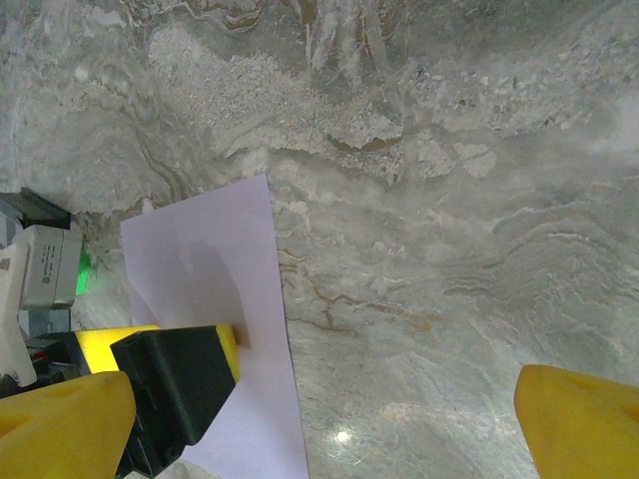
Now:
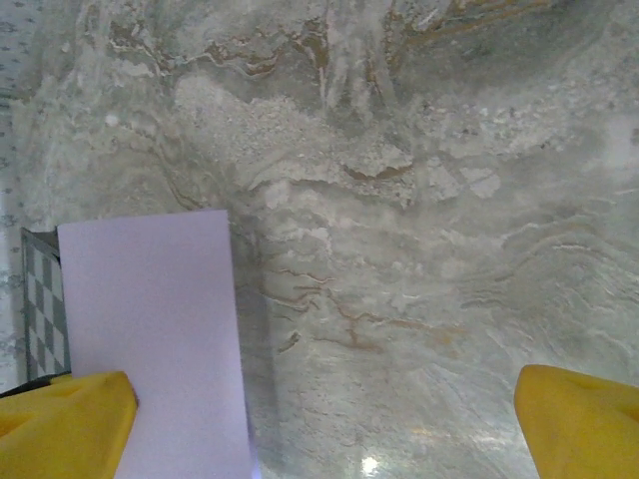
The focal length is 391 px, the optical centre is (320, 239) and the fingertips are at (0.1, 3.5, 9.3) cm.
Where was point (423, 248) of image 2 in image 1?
[408, 229]
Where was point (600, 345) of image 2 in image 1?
[590, 342]
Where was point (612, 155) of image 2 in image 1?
[622, 135]
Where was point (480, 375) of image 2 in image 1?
[460, 366]
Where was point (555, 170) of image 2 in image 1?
[558, 149]
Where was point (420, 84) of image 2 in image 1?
[416, 46]
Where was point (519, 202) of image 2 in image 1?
[515, 183]
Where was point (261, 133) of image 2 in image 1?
[239, 95]
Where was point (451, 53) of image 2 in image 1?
[453, 12]
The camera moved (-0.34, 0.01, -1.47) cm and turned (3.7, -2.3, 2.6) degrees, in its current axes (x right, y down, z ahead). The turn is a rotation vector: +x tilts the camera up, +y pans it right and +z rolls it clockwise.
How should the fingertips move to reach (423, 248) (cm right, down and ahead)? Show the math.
In image 1: (408, 229)
Lens distortion: small
Without the rotation = (408, 229) rotated by (-3.7, 2.3, -2.6) degrees = (425, 250)
Shift in x = 425 − 423 = 2 px, too small to triangulate
Depth ≈ 17.8 cm
Right of the camera = (x − centre x) × depth / focal length = (423 − 320) × 17.8 / 391 = 4.7 cm
Down from the camera = (y − centre y) × depth / focal length = (248 − 239) × 17.8 / 391 = 0.4 cm
Offset = (right, down, depth) − fingertips = (4.7, 0.4, 17.8) − (0.1, 3.5, 9.3) = (4.6, -3.1, 8.5) cm
Would closing now pinch that exact spot? no
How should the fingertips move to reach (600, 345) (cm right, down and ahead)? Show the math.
In image 1: (590, 342)
Lens distortion: small
Without the rotation = (590, 342) rotated by (-3.7, 2.3, -2.6) degrees = (625, 360)
Shift in x = 625 − 600 = 25 px
Pixels from centre = 625 − 320 = 305 px
Depth = (focal length × move right − pixels from centre × move ahead) / shift = (391 × (-0.34) − 305 × (-1.47)) / 25 = (-132.94 − (-448.35)) / 25 = 315.41 / 25 = 12.6 cm
Right of the camera = (x − centre x) × depth / focal length = (600 − 320) × 12.6 / 391 = 9.0 cm
Down from the camera = (y − centre y) × depth / focal length = (345 − 239) × 12.6 / 391 = 3.4 cm
Offset = (right, down, depth) − fingertips = (9.0, 3.4, 12.6) − (0.1, 3.5, 9.3) = (8.9, -0.1, 3.3) cm
Would closing now pinch that exact spot? no
